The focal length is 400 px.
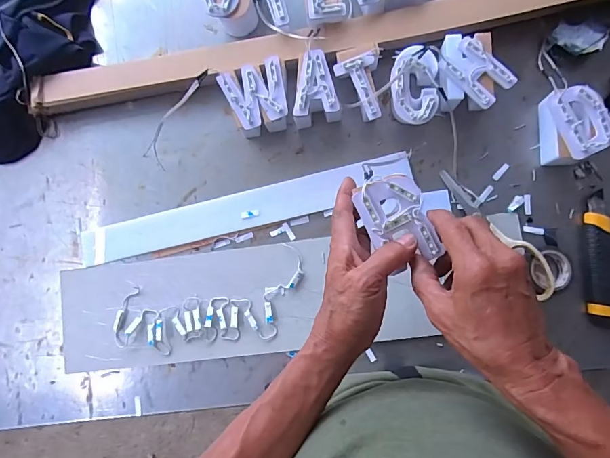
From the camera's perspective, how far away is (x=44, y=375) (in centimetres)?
53.6

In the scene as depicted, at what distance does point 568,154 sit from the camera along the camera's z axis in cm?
46.1

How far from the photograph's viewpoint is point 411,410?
0.32 metres

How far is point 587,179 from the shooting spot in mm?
494

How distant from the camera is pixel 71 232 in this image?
548 mm

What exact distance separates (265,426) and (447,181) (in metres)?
0.36

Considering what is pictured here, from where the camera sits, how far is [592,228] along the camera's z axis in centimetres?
47.7

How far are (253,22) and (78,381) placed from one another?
0.55m

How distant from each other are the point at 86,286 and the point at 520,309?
51.4cm

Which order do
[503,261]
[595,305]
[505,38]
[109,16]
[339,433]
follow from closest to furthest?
[503,261] < [339,433] < [595,305] < [505,38] < [109,16]

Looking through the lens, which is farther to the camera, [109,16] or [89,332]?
[109,16]

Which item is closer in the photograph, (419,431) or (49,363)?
(419,431)

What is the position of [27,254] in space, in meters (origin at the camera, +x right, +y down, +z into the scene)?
(-0.391, 0.036, 0.556)

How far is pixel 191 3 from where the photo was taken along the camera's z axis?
572 mm

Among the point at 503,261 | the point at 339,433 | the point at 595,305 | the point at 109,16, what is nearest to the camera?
the point at 503,261

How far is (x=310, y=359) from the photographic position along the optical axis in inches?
13.37

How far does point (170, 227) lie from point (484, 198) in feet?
1.36

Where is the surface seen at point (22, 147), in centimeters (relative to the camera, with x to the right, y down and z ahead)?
(-40.4, -11.7, 56.4)

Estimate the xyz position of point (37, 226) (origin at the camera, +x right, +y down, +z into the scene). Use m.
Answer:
(-0.377, -0.003, 0.557)

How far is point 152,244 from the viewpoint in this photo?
1.781 ft

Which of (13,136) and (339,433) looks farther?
(13,136)

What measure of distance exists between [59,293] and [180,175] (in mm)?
230

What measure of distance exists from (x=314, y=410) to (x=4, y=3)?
0.69m
